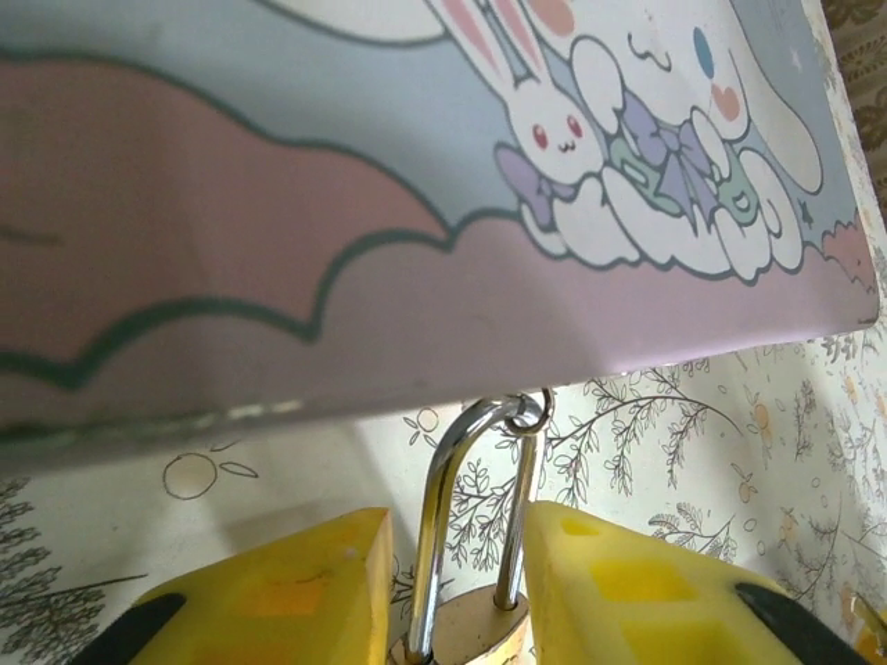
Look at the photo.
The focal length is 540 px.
Please tell me how far I should go up or down in the end effector's frame to center on the padlock at (478, 629).
A correction of 28 millimetres down.
Which side of the fingers is the padlock at (478, 629) on, and how far over?
Estimate: 4 millimetres right.
